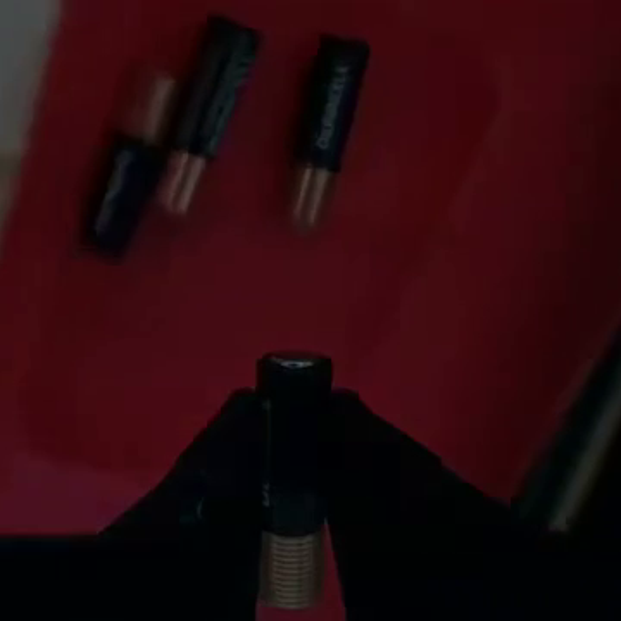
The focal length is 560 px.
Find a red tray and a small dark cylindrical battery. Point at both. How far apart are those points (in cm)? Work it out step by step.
Red tray: at (554, 112), depth ≈ 16.7 cm
Small dark cylindrical battery: at (340, 66), depth ≈ 14.2 cm
Gap across the image ≈ 6.9 cm
Depth gap = 16.7 - 14.2 = 2.5 cm
Straight-line distance = √(gap across the image² + depth gap²) = √(6.9² + 2.5²) = 7.3 cm
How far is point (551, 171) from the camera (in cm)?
17.2
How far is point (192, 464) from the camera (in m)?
0.071
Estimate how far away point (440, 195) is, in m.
0.172
